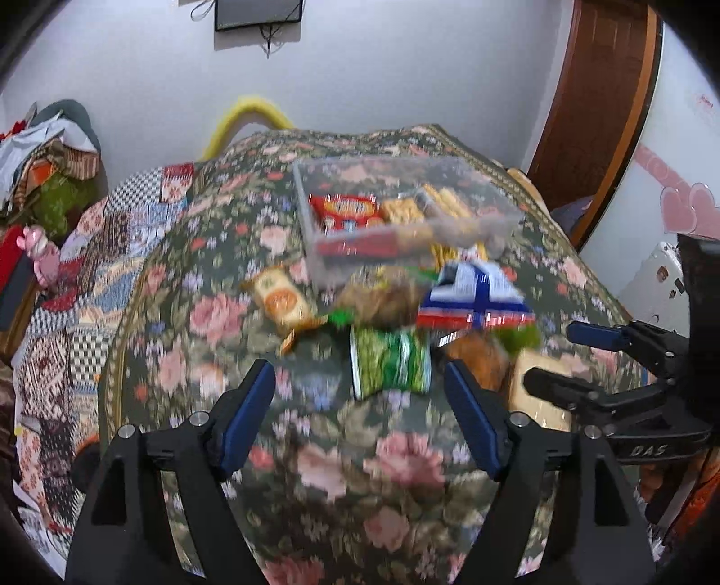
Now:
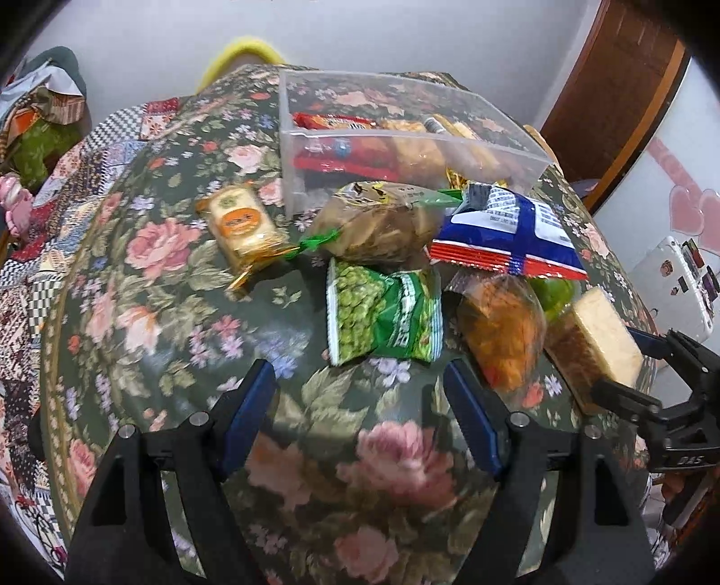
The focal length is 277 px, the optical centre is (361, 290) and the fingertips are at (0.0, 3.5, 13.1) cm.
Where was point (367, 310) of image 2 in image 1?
[378, 359]
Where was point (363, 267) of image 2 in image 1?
[373, 329]
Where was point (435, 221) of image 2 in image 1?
[420, 294]
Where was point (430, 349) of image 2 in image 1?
[423, 383]
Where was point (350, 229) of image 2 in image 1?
[363, 307]
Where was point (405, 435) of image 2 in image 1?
[408, 439]
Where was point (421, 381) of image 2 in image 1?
[418, 405]
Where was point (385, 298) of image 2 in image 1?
[390, 350]
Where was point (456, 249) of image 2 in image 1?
[434, 314]
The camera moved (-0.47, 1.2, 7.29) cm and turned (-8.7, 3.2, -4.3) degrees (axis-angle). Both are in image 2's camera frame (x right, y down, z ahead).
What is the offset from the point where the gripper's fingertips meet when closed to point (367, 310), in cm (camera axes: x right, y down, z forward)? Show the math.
Same point in image 1: (378, 359)
Lens distortion: small
Without the rotation = (378, 359) rotated by (8.7, -3.2, 4.3) degrees = (359, 316)
Disparity in x = 359 - 367 = -8 px, too small to triangulate
Depth by eye ≈ 14.2 cm
Right of the camera = (x - centre x) * depth / focal length = (367 - 361) * 14.2 / 277 = 0.3 cm
Down from the camera = (y - centre y) * depth / focal length = (310 - 290) * 14.2 / 277 = 1.0 cm
From the fingertips = (right, down, depth) - fingertips = (0.3, 1.0, 14.2) - (0.0, 3.5, 13.1) = (0.3, -2.5, 1.1) cm
Between the fingers? no
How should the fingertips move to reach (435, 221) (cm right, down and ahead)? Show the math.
Same point in image 1: (420, 294)
Lens distortion: too large to triangulate
Depth by eye ≈ 15.1 cm
Right of the camera ≈ 4.3 cm
Down from the camera ≈ -4.0 cm
From the fingertips = (right, down, depth) - fingertips = (4.3, -4.0, 15.1) - (0.0, 3.5, 13.1) = (4.3, -7.5, 2.0) cm
Between the fingers? no
